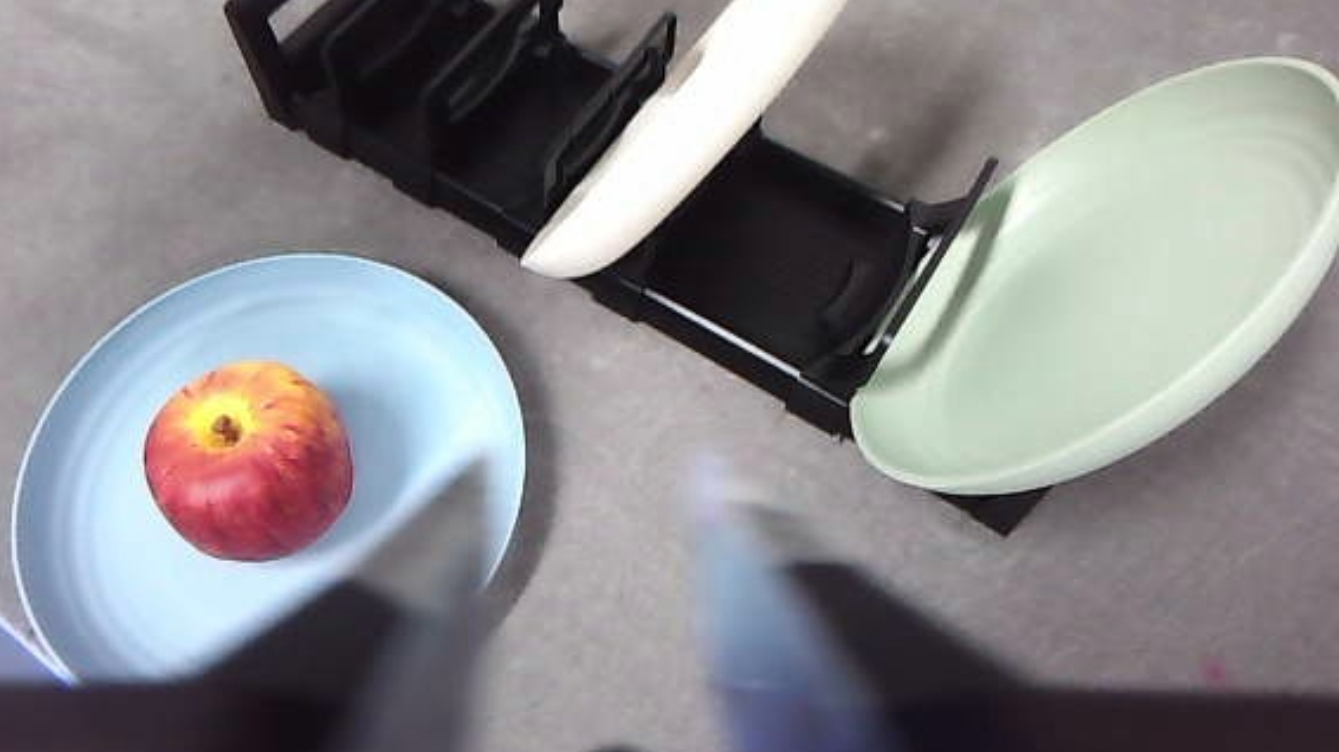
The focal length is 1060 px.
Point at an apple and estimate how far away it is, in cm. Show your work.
Location: (247, 459)
Edge pixels: (206, 375), (295, 553)
Apparent size = √((295 − 206)² + (553 − 375)²) = 199 px
True size ≈ 7.4 cm
Depth = focal length × true size / apparent size = 1060 × 7.4 / 199 = 39.4 cm
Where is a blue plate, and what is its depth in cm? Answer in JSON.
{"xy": [419, 374], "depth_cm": 46.3}
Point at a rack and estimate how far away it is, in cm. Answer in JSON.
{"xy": [453, 65], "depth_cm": 46.2}
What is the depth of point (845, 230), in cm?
50.2
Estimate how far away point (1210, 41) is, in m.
0.565
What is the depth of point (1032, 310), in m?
0.429
